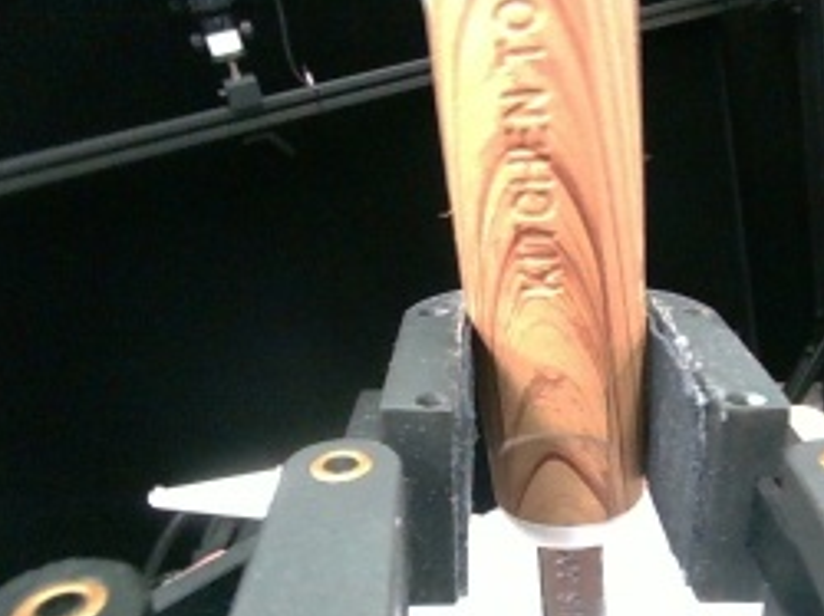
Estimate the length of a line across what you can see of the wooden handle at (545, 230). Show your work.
Real span ≈ 2.3 cm
Edges: (456, 233), (640, 227)
Span in the image = √((640 − 456)² + (233 − 227)²) = 184 px
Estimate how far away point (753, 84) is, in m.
1.291
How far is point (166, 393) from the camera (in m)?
1.055
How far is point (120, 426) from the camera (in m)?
1.039
